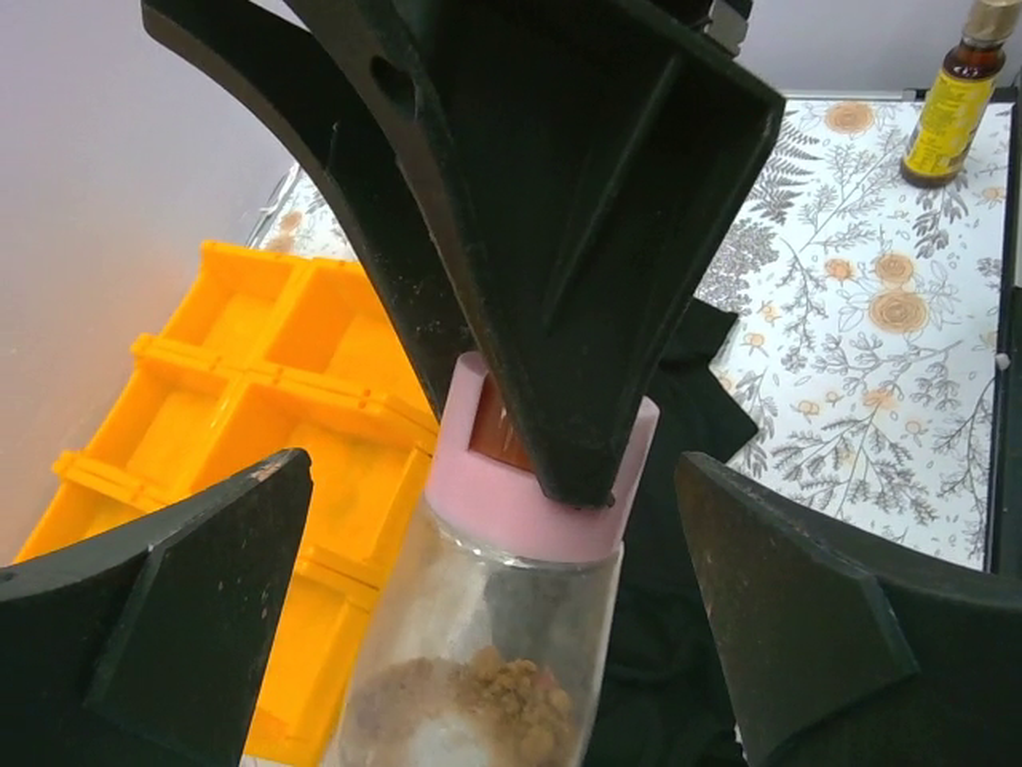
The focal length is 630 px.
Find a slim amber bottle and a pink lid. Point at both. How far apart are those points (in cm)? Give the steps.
Slim amber bottle: at (966, 79), depth ≈ 43.6 cm
Pink lid: at (495, 502), depth ≈ 12.3 cm
Difference in the image plane ≈ 40.8 cm
Depth difference = 43.6 − 12.3 = 31.3 cm
Straight-line distance = √(difference in the image plane² + depth difference²) = √(40.8² + 31.3²) = 51.4 cm
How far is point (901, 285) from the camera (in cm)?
48.3
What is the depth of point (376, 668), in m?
0.130
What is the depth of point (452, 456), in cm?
13.0
